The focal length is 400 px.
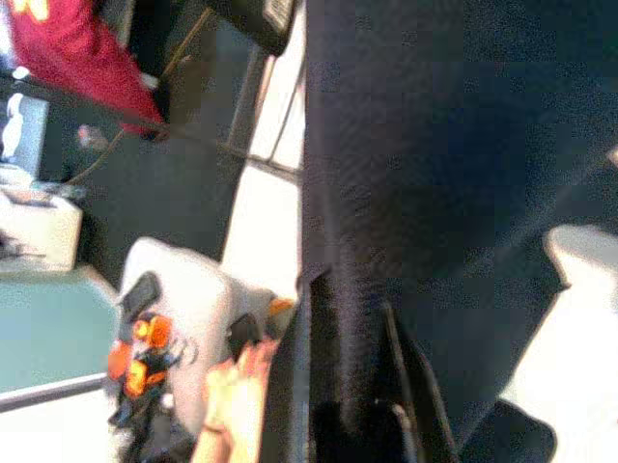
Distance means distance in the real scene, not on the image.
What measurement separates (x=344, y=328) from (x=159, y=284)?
46.30 inches

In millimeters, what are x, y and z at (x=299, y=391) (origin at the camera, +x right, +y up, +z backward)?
(-2, -27, -65)

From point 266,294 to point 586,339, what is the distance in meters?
0.766

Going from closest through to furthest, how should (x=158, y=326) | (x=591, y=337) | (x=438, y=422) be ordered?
(x=438, y=422)
(x=591, y=337)
(x=158, y=326)

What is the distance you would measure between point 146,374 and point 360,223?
111.6cm

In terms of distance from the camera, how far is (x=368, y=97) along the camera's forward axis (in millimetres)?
72

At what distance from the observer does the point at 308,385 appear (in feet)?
0.215

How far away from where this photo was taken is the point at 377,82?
73 millimetres

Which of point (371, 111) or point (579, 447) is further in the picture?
point (579, 447)

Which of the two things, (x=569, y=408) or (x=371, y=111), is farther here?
(x=569, y=408)

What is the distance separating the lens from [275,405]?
0.066m

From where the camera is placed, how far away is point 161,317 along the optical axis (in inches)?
42.56

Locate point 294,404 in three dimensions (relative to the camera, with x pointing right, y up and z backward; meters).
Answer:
(-0.002, -0.029, -0.064)

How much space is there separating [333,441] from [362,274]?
0.093ft

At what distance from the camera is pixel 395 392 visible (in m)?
0.067

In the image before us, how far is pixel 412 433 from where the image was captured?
0.063 m

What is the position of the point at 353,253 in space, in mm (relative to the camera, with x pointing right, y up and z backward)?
(8, -5, -71)

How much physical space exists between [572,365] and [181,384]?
0.908 metres

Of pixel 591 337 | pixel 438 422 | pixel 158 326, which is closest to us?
pixel 438 422

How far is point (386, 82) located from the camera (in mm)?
72

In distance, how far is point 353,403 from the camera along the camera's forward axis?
0.219 ft

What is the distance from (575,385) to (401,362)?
0.928 metres
